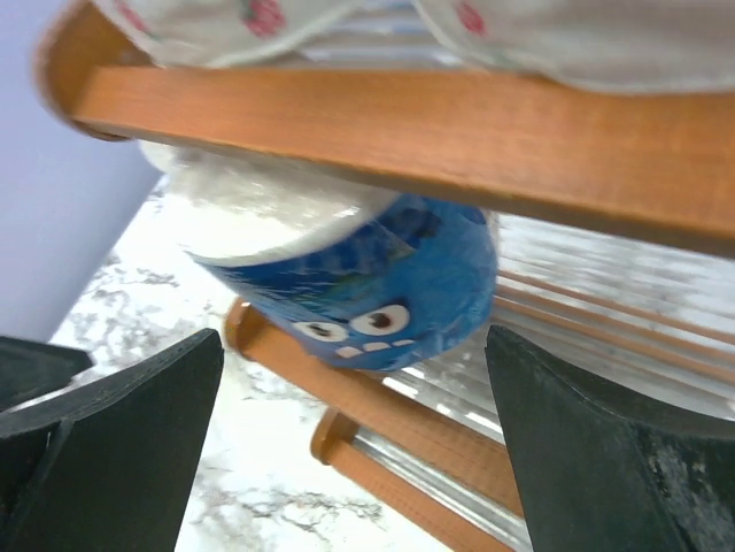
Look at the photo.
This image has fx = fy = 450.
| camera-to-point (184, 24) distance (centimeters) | 10.5 |
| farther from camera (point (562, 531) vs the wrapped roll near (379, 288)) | wrapped roll near (379, 288) |
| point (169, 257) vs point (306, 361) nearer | point (306, 361) |
